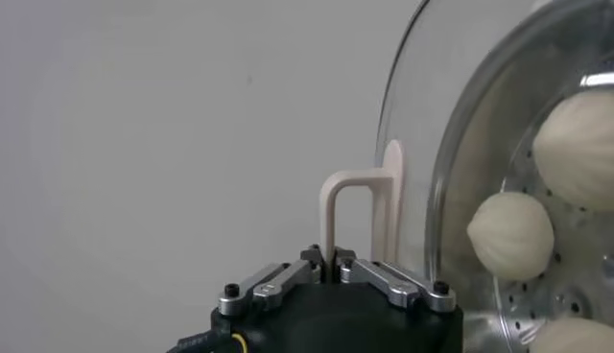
| the surface at (x=471, y=171) z-depth | 0.320 meters |
| est. distance the baozi at (x=510, y=235) to the surface at (x=306, y=104) | 0.349 meters |
| the baozi at (x=510, y=235) range from camera | 0.264 meters |
| depth to the surface at (x=264, y=133) | 0.522 meters |
| the surface at (x=91, y=339) depth (from camera) | 0.570 meters |
| depth at the surface at (x=229, y=145) | 0.526 meters |
| the surface at (x=207, y=314) depth estimate | 0.563 meters |
